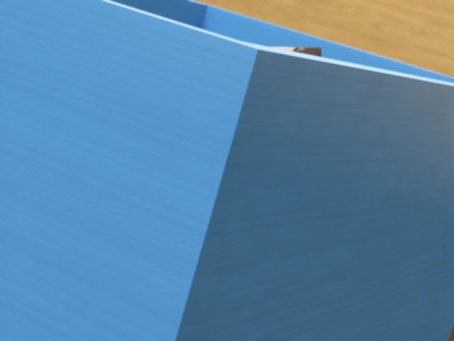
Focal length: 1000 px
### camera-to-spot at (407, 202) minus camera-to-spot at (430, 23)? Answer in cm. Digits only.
-252.3

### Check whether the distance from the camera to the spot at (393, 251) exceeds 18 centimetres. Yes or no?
Yes.

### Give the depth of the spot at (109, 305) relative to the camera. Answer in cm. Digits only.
26.5

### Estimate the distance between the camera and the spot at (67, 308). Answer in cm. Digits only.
27.2

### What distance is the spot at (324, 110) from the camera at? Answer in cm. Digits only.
28.9

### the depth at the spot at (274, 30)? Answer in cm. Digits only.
56.0

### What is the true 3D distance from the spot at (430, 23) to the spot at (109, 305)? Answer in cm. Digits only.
275.6

